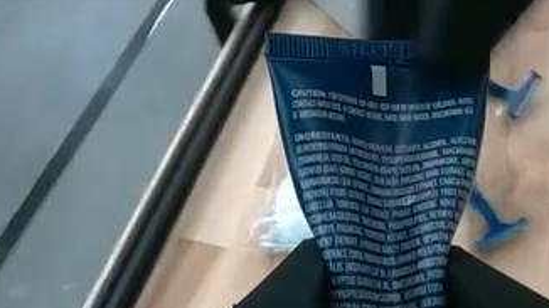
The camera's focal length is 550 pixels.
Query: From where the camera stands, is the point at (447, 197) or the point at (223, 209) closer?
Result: the point at (447, 197)
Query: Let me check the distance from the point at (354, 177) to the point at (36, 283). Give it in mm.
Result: 1619mm
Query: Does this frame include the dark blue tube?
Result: yes
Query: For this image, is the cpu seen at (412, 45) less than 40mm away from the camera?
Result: I'd need a view that shows the cpu, and this one doesn't.
